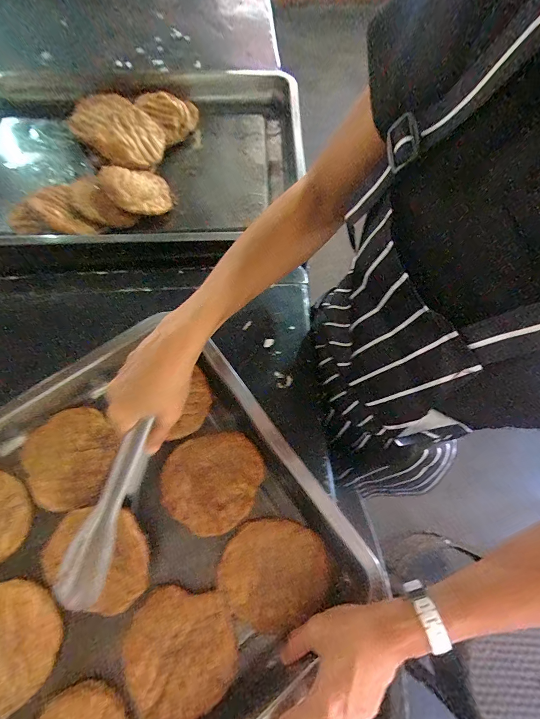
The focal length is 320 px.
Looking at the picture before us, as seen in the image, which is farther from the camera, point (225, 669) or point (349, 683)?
point (225, 669)

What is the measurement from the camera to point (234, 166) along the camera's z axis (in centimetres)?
58.6

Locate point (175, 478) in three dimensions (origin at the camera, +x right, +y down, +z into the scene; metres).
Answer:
(-0.106, 0.133, 0.359)

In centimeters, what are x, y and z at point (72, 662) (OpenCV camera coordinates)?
(-18.7, 28.7, 30.4)

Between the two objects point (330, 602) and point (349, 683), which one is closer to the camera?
point (349, 683)

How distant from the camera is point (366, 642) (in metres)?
0.265

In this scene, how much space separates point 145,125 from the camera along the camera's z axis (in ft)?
1.747

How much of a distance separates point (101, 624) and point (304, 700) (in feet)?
0.649

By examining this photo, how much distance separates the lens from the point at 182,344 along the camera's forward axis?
0.882ft

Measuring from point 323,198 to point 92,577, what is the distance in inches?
15.58

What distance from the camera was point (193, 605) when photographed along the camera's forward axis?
31.8 centimetres

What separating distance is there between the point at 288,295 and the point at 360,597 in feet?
1.205

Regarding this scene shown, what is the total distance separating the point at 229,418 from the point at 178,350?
0.509 ft

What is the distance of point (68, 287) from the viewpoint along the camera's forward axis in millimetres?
448

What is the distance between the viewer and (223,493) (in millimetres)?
357

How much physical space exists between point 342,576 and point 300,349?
0.860 feet

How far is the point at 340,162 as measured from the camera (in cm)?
29.1

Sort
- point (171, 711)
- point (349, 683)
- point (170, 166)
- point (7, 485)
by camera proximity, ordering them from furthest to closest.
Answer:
1. point (170, 166)
2. point (7, 485)
3. point (171, 711)
4. point (349, 683)

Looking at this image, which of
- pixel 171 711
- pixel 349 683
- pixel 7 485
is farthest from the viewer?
pixel 7 485

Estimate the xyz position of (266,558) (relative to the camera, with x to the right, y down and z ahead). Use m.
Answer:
(-0.004, 0.208, 0.335)

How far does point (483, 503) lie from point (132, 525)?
128.6cm

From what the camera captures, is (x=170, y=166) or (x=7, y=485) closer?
(x=7, y=485)

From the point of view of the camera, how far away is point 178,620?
0.312m
